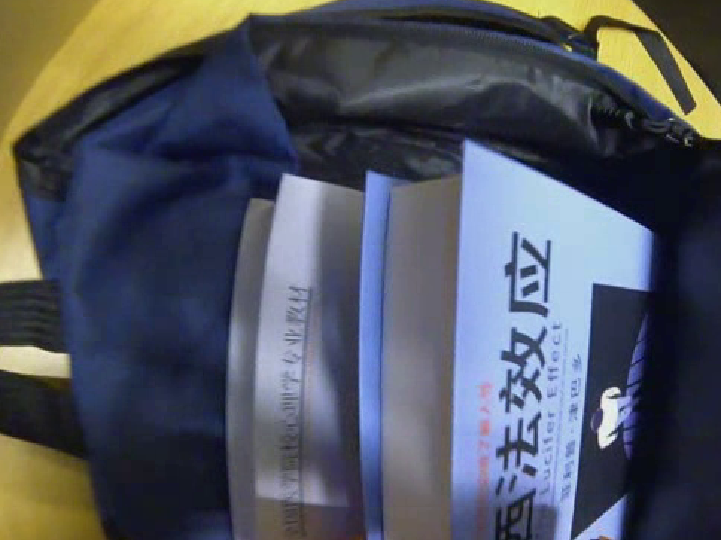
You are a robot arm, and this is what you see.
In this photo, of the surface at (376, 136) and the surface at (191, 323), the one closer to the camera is the surface at (191, 323).
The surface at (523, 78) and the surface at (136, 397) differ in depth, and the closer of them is the surface at (136, 397).
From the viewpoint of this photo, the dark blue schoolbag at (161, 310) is 0.142m away.
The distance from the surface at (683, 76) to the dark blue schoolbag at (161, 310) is 0.493m.
